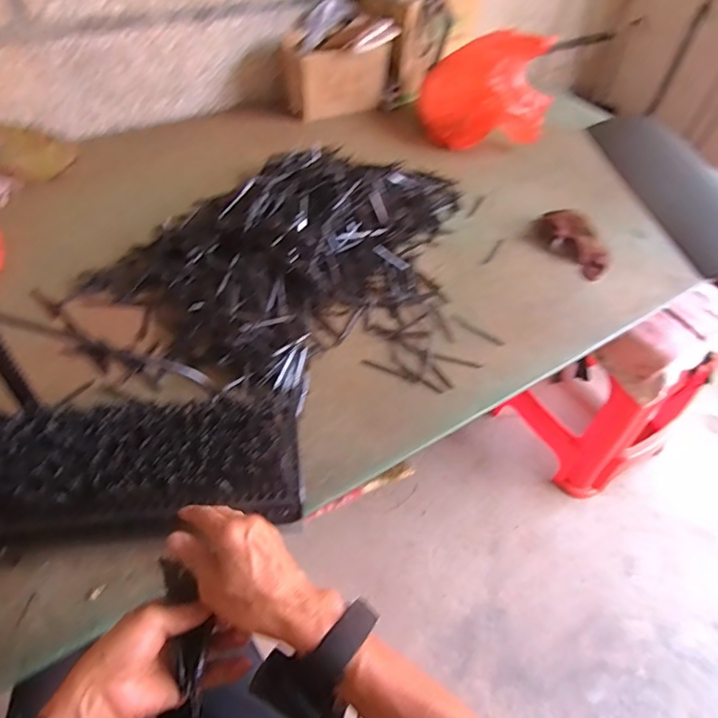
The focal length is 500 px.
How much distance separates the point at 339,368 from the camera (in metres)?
0.750

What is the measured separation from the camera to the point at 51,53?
1.027 m

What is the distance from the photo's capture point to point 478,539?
115.2 cm

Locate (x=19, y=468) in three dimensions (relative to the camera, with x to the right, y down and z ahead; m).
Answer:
(-0.334, 0.108, 0.496)

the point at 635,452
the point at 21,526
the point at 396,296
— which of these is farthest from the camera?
the point at 635,452

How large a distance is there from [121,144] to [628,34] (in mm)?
1585

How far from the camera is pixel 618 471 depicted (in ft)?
3.893

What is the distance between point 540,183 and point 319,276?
1.982ft

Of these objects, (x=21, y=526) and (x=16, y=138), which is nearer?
(x=21, y=526)

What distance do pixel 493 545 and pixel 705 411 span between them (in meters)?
0.719

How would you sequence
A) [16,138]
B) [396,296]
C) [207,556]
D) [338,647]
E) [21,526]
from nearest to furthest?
[338,647] → [207,556] → [21,526] → [396,296] → [16,138]

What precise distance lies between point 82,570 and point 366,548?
0.702 m

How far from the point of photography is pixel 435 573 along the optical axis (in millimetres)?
1104

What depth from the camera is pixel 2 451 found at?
50.5 centimetres

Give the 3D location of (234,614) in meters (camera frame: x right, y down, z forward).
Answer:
(-0.090, 0.183, 0.362)

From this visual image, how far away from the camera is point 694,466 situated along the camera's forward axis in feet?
4.146

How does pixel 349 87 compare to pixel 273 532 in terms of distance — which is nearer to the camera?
pixel 273 532

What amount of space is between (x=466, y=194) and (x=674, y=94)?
3.090 feet

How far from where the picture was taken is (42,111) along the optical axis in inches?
42.54

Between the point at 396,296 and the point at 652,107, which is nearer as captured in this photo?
the point at 396,296

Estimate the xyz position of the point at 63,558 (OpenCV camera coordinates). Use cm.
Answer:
(-32.0, 21.6, 54.6)

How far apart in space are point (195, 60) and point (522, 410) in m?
1.134

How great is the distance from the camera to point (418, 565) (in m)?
1.115
